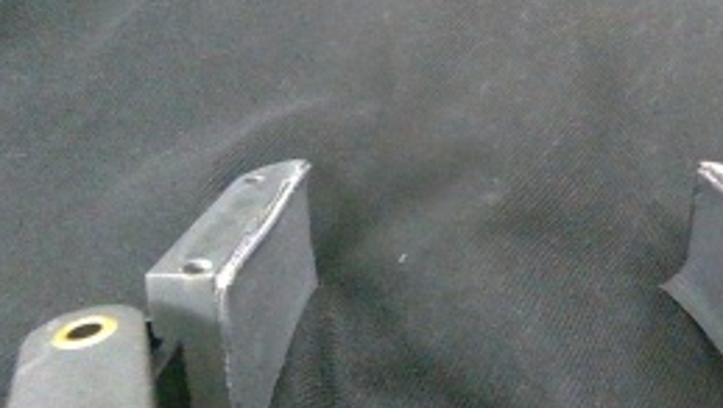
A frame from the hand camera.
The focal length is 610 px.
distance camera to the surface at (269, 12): 17.6 centimetres.
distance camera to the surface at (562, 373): 9.3 centimetres.
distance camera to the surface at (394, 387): 9.7 centimetres.
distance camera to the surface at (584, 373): 9.3 centimetres.
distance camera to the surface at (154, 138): 15.6 centimetres.
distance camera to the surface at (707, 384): 9.0 centimetres.
